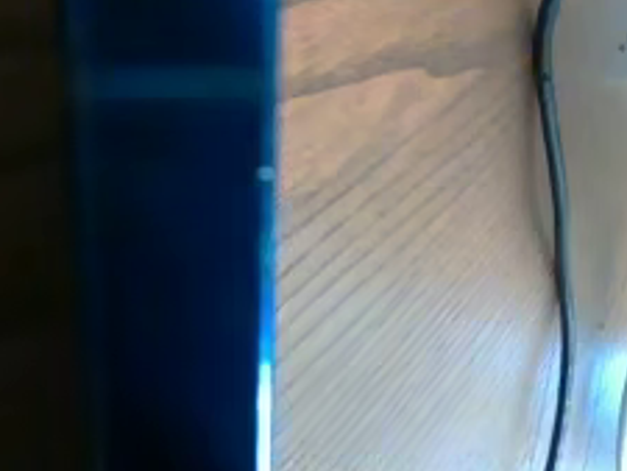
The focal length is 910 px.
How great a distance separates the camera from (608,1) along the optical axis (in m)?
0.307

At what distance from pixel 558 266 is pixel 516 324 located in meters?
0.040

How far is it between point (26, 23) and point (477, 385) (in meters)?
0.205

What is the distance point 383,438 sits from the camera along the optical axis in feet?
0.688

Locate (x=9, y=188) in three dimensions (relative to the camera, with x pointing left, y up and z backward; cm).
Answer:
(3.2, 0.5, -9.2)

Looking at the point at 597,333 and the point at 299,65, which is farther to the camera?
the point at 597,333

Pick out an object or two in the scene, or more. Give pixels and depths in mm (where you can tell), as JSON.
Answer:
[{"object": "phone", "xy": [165, 160], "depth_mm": 52}, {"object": "black cable", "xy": [553, 160]}]

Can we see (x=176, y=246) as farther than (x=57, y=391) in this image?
No

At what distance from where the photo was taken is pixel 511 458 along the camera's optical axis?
32.7 centimetres

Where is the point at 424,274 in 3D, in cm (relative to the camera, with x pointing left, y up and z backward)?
(-2.5, -0.9, -21.1)

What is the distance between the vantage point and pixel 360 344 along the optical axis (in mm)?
187

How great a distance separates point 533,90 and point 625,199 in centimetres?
17.2

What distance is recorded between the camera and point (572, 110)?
29.7cm

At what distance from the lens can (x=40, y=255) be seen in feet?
0.321

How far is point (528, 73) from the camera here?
248 millimetres

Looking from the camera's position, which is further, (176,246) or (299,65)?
(299,65)

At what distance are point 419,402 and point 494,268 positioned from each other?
50 mm

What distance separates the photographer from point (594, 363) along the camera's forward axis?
43.3 centimetres
